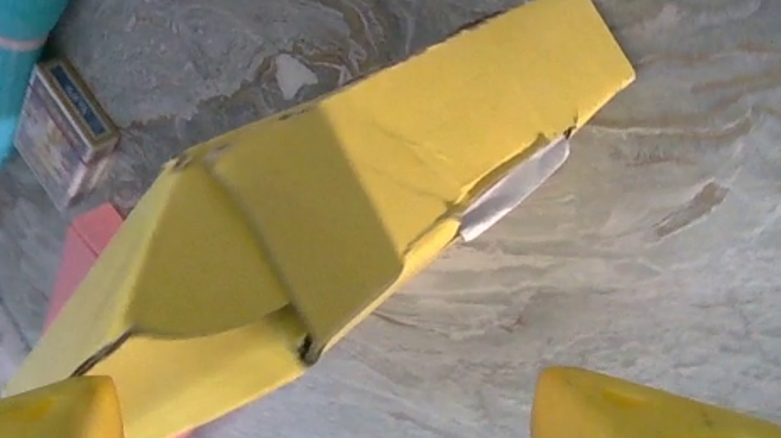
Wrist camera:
How far left or right of the fingertips is the small carton seen at (68, 137)? Round it. 14 centimetres to the left
How far forward must the end effector still travel before its fingertips draw level with the small carton seen at (68, 137)? Round it. 27 centimetres
